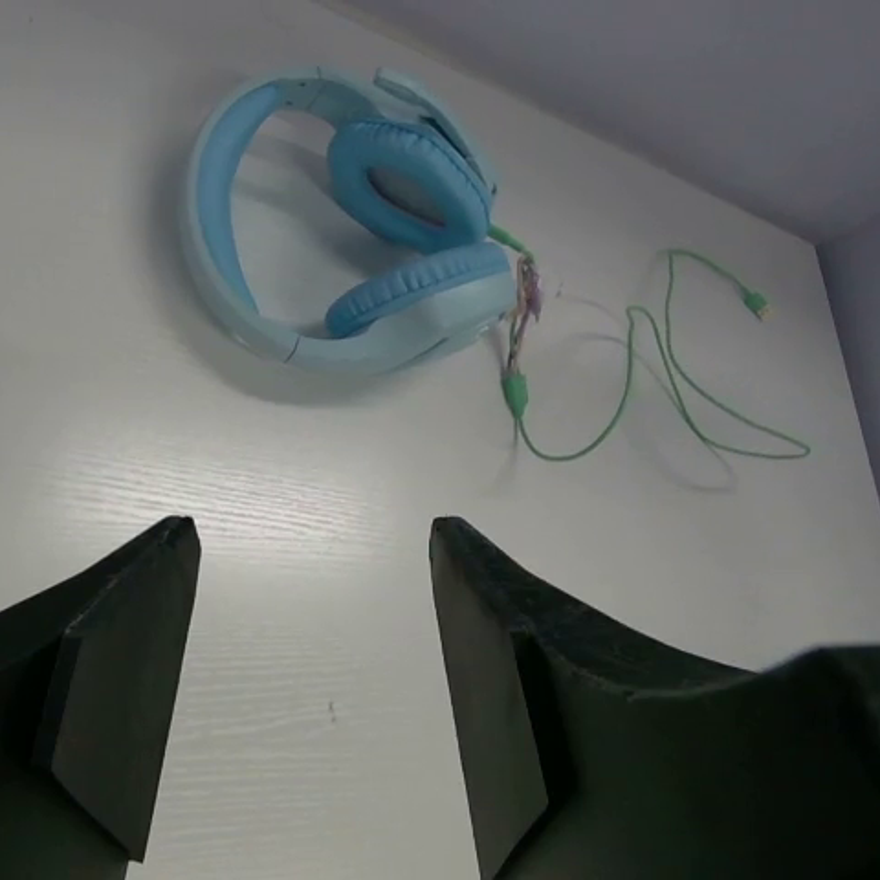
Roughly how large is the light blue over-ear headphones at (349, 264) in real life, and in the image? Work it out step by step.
Physical span ≈ 18.4 cm
Opposite edges: (312, 69), (371, 373)
Span in pixels = √((371 − 312)² + (373 − 69)²) = 310 px
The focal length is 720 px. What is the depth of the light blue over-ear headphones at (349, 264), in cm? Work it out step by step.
Distance from the camera = focal length × physical span / span in pixels = 720 × 18.4 / 310 = 42.7 cm
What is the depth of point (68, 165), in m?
0.402
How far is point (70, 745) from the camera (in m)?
0.084
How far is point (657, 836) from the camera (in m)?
0.053
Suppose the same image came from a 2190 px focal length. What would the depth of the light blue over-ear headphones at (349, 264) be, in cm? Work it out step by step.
Distance from the camera = focal length × physical span / span in pixels = 2190 × 18.4 / 310 = 130.0 cm
